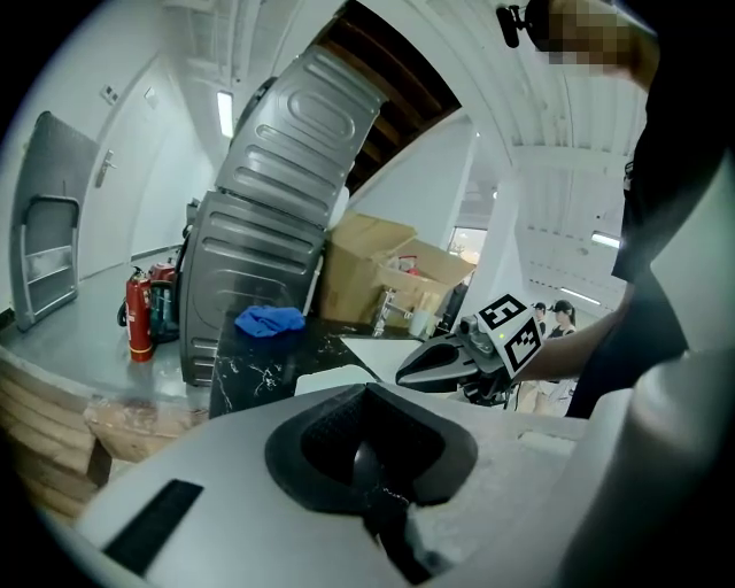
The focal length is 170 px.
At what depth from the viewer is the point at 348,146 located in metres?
0.63

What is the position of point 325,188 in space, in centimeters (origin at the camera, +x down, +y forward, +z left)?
(-44.7, 65.5, 17.6)

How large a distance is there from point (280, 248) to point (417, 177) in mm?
1511

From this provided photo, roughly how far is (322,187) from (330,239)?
0.26m

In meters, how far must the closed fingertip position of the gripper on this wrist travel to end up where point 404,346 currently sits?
0.52

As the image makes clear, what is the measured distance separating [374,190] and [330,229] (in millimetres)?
1545

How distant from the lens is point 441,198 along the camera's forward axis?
48.47 inches

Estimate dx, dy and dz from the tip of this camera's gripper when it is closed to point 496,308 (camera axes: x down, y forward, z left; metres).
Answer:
(-0.035, 0.094, -0.168)

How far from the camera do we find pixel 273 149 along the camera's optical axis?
48.2 cm

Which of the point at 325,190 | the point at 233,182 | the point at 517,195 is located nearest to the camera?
the point at 233,182

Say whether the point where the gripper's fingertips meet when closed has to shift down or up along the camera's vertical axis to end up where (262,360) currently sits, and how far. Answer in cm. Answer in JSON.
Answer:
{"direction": "down", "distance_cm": 5.6}

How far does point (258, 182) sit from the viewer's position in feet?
1.64

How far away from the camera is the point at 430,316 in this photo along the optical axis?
799 mm

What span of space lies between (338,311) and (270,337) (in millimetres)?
421

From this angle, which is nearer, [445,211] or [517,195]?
[445,211]

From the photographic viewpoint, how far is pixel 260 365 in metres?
0.24

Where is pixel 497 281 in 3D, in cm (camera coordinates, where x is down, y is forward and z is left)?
(-12.9, 151.5, -132.2)

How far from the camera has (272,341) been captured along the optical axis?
0.32 m

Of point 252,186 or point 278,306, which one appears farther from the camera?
point 278,306

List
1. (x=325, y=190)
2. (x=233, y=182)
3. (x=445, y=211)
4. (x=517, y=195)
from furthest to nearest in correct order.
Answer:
(x=517, y=195) > (x=445, y=211) > (x=325, y=190) > (x=233, y=182)

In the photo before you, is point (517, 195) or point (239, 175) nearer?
point (239, 175)

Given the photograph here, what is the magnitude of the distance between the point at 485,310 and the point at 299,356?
1.063ft

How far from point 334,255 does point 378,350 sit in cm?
50.0

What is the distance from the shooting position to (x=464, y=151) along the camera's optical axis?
109.6 centimetres

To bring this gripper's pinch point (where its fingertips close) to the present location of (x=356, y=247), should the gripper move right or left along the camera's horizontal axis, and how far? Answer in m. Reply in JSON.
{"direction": "left", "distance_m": 0.053}

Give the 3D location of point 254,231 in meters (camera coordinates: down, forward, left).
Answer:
(-0.237, 0.559, 0.421)

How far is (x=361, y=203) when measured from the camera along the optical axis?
2.14 metres
